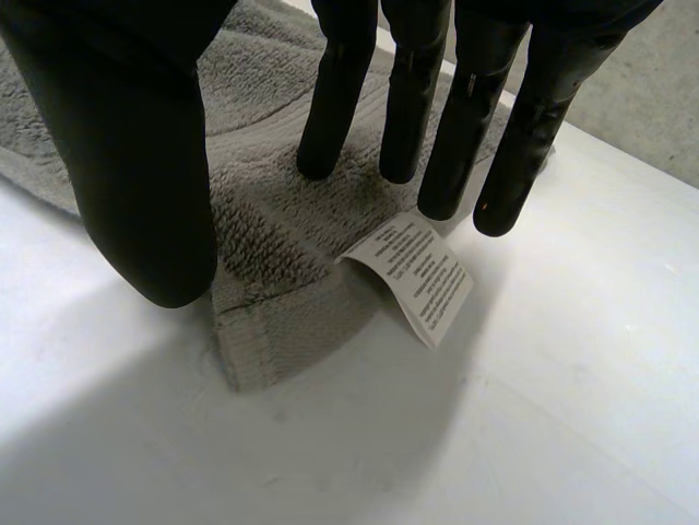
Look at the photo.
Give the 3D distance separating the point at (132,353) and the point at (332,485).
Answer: As the crow flies, the point at (132,353) to the point at (332,485) is 0.051 meters.
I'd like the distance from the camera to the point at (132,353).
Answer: The z-distance from the camera to the point at (132,353) is 0.093 meters.
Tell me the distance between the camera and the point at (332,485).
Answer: Along the camera's viewing axis, the point at (332,485) is 0.086 meters out.
